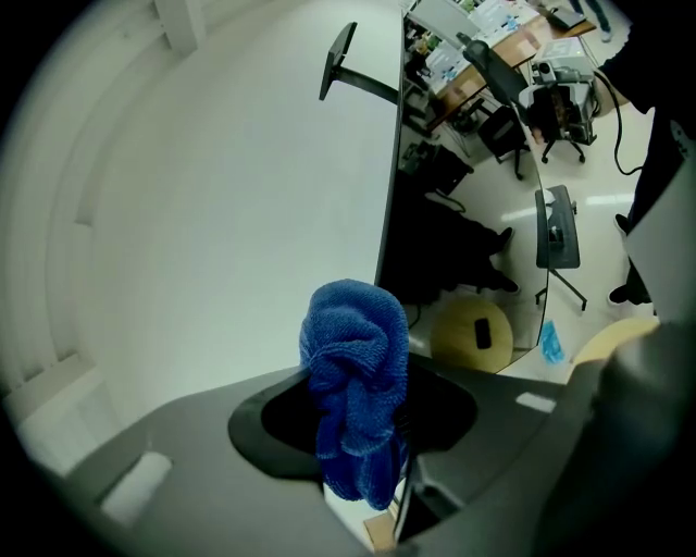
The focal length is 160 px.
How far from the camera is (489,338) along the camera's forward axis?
2.439ft

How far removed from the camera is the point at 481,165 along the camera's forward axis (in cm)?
147.8

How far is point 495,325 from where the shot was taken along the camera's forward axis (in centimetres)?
73.5
